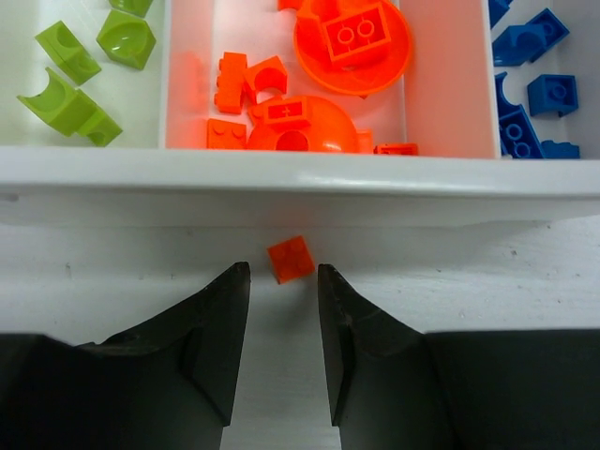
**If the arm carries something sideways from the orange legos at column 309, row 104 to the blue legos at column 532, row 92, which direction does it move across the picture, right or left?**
right

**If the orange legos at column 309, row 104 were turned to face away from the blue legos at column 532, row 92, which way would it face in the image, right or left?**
left

